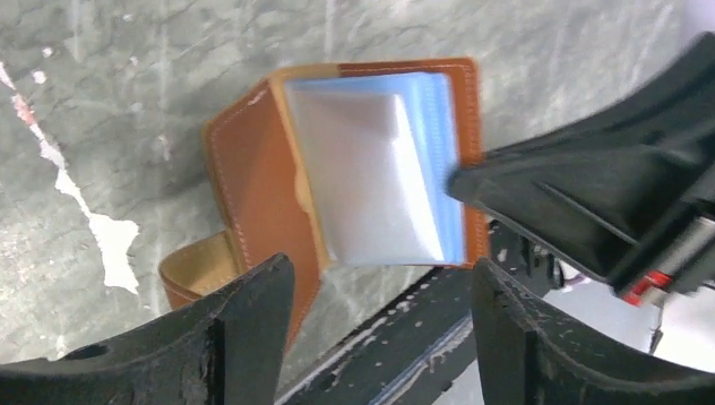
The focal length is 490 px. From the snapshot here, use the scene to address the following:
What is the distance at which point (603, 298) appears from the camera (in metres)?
0.600

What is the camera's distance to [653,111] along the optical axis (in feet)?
0.598

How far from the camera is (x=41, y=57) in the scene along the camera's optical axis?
17.2cm

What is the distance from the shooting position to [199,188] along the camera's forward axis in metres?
0.221

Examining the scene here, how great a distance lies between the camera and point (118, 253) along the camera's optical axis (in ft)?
0.678

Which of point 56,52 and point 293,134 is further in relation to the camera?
point 293,134

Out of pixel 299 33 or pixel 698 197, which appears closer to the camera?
pixel 698 197

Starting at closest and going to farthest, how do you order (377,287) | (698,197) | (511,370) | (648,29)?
(511,370), (698,197), (377,287), (648,29)

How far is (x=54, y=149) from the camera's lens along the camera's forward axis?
182 mm

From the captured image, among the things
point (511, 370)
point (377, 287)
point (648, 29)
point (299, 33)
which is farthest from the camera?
point (648, 29)

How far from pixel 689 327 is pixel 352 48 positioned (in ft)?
3.231

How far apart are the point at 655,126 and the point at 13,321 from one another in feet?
0.826

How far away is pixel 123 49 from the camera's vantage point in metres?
0.187

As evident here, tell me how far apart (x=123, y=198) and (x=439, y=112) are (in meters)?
0.130

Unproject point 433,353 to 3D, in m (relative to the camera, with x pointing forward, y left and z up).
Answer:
(0.370, -0.059, -0.116)

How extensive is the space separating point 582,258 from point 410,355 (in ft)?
0.609

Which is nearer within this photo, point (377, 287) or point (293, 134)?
point (293, 134)

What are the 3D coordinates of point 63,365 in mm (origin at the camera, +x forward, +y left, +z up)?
(70, 40, -23)

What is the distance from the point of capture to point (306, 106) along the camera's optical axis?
0.208 metres

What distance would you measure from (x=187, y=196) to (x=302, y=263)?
0.190 ft

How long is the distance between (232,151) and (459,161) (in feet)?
0.300

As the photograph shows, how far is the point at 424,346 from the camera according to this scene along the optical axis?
0.365 m

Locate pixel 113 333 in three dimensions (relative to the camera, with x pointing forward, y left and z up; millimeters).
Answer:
(215, 102, -55)
